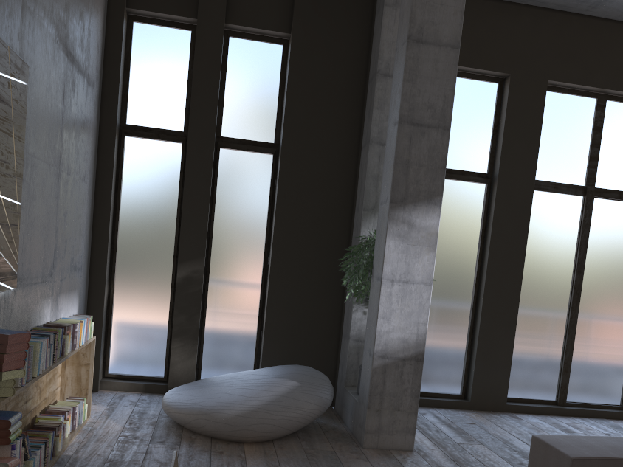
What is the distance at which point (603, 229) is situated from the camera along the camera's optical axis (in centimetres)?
872

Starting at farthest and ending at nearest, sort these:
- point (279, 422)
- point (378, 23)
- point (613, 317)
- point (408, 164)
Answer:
point (613, 317) → point (378, 23) → point (408, 164) → point (279, 422)

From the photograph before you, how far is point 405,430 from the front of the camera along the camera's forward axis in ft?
19.7

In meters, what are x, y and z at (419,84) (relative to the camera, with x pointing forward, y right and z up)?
(6.10, 0.98, 1.34)

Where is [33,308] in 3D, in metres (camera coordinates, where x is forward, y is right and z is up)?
(5.08, -2.18, -0.59)

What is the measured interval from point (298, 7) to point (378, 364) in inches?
164

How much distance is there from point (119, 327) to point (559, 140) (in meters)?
6.06

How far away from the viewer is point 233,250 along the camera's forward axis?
25.6 feet

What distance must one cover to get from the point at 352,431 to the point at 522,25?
17.8ft

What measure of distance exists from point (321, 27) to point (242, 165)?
1.78 meters

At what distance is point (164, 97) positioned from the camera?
775cm

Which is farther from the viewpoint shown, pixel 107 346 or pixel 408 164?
pixel 107 346

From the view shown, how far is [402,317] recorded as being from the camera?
6021 millimetres

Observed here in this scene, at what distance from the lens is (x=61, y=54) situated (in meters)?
5.54

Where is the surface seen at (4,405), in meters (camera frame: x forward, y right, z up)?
(4.43, -2.14, -1.20)

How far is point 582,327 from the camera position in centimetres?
864

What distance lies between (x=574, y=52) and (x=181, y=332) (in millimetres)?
5984

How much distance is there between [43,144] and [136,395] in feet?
10.7

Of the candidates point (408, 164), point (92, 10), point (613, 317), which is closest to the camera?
point (408, 164)

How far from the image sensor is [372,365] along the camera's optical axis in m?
5.97

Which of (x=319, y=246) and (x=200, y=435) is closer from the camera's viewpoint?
(x=200, y=435)

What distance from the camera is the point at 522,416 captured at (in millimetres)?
8086

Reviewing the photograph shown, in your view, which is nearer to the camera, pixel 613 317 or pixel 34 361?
pixel 34 361
